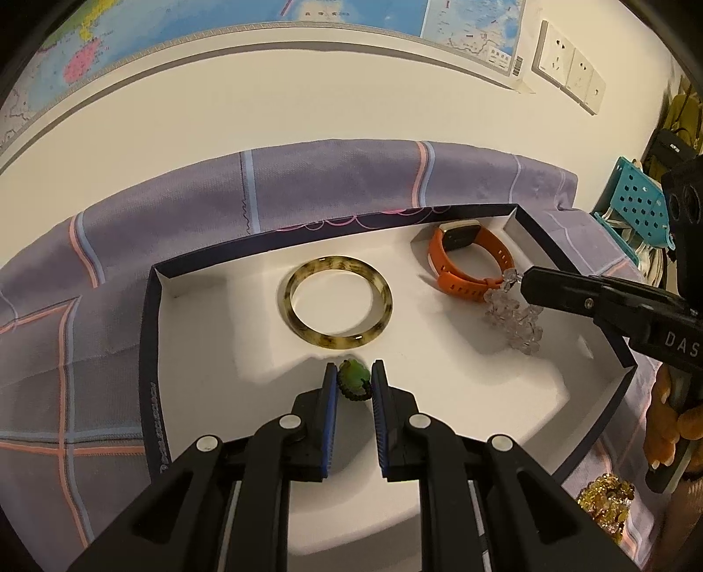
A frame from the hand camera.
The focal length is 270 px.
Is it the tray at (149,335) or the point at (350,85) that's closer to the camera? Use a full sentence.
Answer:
Out of the tray at (149,335) and the point at (350,85), closest to the camera is the tray at (149,335).
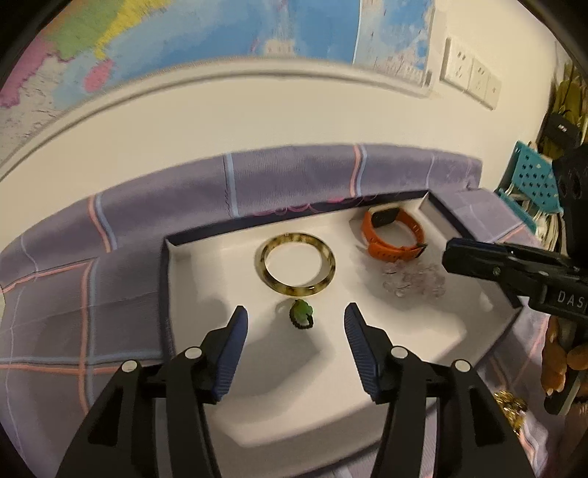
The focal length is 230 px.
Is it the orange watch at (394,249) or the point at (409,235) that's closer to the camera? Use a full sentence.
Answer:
Out of the orange watch at (394,249) and the point at (409,235), closest to the camera is the orange watch at (394,249).
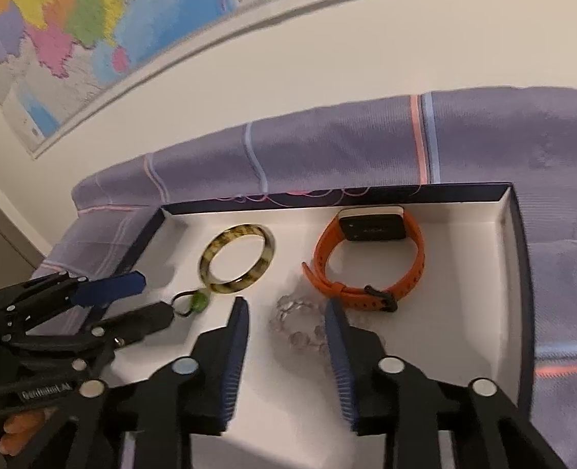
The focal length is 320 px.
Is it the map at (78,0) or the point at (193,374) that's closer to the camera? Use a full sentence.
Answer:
Out of the map at (78,0) and the point at (193,374), closest to the camera is the point at (193,374).
